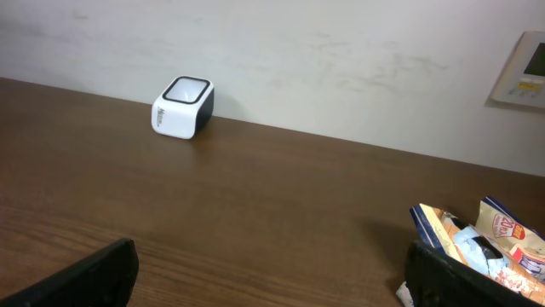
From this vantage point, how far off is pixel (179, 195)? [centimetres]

Depth: 38.8 centimetres.

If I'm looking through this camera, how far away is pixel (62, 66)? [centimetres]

Approximately 67.0 centimetres.

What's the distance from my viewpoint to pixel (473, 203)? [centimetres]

Roughly 46.3 centimetres from the viewpoint.

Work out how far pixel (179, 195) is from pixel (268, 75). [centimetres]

Best guess: 33.4 centimetres.

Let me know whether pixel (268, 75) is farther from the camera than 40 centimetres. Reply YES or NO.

YES

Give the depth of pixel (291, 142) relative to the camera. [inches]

About 22.8 inches from the camera.

